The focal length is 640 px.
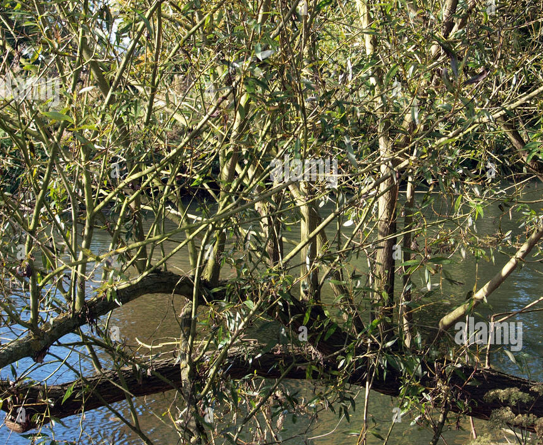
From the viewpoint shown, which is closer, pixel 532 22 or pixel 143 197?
pixel 532 22

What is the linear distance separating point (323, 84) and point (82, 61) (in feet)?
3.60

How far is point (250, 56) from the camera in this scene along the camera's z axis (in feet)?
7.92

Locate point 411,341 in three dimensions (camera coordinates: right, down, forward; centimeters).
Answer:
(93, 79, 420)

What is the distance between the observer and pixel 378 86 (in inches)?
116

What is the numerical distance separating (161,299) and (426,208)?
7694 millimetres

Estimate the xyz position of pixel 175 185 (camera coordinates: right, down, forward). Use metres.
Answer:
(-0.54, -0.21, 3.60)

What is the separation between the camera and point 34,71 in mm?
2991

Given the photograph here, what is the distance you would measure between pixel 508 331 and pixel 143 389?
255 cm

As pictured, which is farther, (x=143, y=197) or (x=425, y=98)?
(x=143, y=197)

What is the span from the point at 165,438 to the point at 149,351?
1.31 meters

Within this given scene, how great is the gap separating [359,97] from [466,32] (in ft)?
3.01

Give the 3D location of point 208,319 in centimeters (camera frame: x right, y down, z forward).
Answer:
(-32, 49, 330)

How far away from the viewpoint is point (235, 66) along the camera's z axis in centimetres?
243

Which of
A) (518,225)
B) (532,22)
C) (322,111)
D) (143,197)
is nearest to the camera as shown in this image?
(322,111)

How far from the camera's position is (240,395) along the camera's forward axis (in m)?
3.42

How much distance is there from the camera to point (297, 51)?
2.66 meters

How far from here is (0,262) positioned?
3258mm

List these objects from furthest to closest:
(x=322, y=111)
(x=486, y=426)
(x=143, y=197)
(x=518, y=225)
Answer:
(x=486, y=426) > (x=518, y=225) > (x=143, y=197) > (x=322, y=111)

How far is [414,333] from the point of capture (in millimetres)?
3863

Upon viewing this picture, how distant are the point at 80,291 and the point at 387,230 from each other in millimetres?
2168

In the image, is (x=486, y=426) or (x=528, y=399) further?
(x=486, y=426)

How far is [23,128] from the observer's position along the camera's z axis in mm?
2730
